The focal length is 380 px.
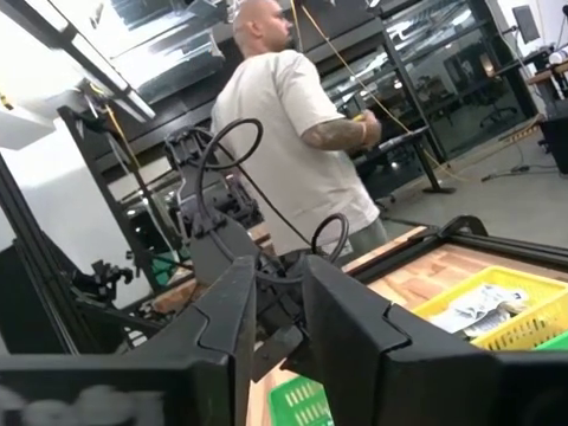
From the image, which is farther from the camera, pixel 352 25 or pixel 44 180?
pixel 352 25

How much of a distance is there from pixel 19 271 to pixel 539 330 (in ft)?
12.932

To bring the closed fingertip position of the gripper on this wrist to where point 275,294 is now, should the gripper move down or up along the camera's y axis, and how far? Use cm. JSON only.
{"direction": "down", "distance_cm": 6.6}

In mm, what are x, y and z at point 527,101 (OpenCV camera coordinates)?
(2810, -1299, 4691)

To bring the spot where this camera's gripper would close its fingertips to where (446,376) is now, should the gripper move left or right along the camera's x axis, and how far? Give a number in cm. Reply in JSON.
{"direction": "right", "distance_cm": 1.9}

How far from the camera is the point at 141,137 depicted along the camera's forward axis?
166.18 inches

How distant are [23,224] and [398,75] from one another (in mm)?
4550

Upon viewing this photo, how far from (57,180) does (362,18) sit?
3694mm

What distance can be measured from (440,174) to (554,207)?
196.7 centimetres

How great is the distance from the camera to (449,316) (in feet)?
1.425

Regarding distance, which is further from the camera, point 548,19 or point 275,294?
point 548,19

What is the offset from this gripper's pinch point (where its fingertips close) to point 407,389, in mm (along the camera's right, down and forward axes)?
(17, 7, -53)

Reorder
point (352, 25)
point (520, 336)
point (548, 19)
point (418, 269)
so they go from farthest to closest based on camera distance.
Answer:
1. point (352, 25)
2. point (548, 19)
3. point (418, 269)
4. point (520, 336)

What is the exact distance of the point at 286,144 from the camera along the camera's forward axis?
3.852 ft

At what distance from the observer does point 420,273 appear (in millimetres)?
735

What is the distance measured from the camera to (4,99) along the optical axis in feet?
8.436

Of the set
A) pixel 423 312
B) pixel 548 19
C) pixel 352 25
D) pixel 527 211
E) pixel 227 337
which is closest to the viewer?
pixel 227 337

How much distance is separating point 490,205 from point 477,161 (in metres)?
1.658

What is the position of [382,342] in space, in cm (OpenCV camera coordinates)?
(1.6, 2.1, 6.5)

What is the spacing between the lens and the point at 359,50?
4.486m

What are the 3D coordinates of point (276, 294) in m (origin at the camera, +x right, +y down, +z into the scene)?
(-0.009, 0.084, 0.403)

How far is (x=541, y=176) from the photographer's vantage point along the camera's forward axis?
3568 mm

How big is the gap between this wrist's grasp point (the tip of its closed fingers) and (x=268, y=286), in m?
0.296

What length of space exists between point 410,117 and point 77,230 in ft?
12.368

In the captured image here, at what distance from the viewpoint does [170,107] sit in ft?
14.006

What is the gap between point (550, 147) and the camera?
3467mm
